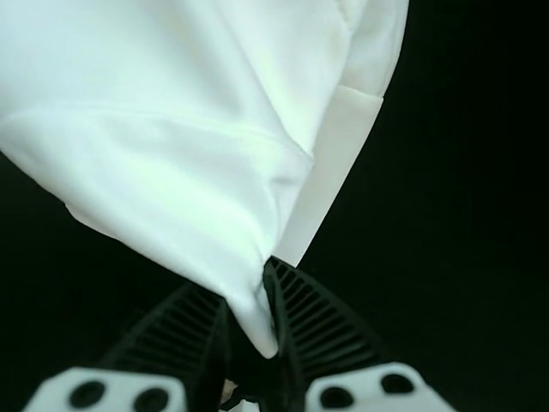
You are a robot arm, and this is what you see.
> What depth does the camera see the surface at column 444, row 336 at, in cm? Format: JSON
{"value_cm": 21.1}
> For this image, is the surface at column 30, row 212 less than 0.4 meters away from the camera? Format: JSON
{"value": true}
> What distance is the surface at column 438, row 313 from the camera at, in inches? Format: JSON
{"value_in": 8.1}
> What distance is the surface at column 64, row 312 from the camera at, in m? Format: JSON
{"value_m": 0.202}
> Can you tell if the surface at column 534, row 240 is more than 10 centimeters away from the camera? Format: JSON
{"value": true}
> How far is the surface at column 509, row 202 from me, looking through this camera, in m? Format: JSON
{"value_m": 0.183}
